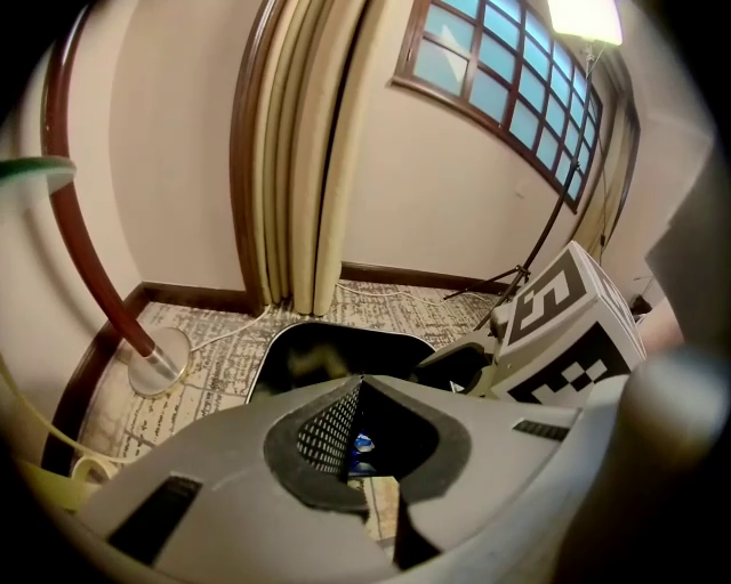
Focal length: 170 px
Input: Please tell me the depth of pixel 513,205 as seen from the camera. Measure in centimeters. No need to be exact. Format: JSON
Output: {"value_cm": 77}
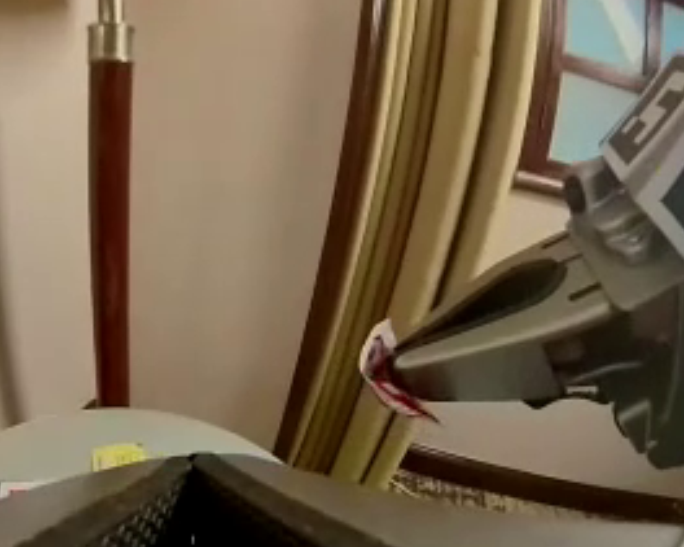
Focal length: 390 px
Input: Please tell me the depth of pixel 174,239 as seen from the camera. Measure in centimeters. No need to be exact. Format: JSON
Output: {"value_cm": 85}
